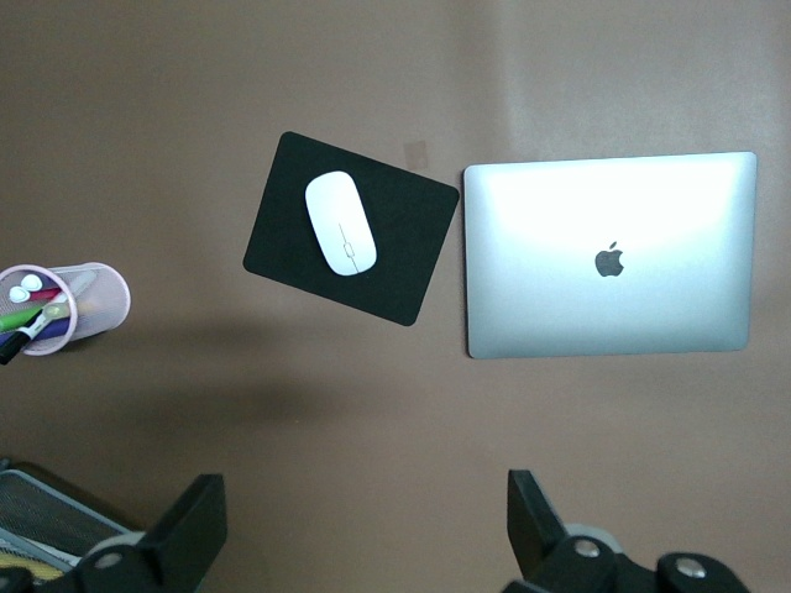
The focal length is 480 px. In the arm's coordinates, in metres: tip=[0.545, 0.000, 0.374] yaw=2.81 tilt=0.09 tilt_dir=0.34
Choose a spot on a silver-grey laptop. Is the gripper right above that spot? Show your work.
Silver-grey laptop: pixel (608, 256)
Spot straight below the gripper: (414, 308)
Gap right in the image ≈ 0.209 m
Gap up in the image ≈ 0.055 m
Image right, in the arm's axes = (cos(yaw), sin(yaw)) = (cos(2.81), sin(2.81)) = (-0.946, 0.326)
Image up, in the arm's axes = (-sin(yaw), cos(yaw)) = (-0.326, -0.946)
Move = gap right × image right + gap up × image up = 0.209 × (-0.946, 0.326) + 0.055 × (-0.326, -0.946) = (-0.216, 0.016) m
Target = tip + move = (0.545, 0.000) + (-0.216, 0.016) = (0.329, 0.016) m
Distance to move = √((-0.216)² + 0.016²) = 0.217 m
Lined up (within 0.02 m)? 0.217 ≥ 0.02, so no
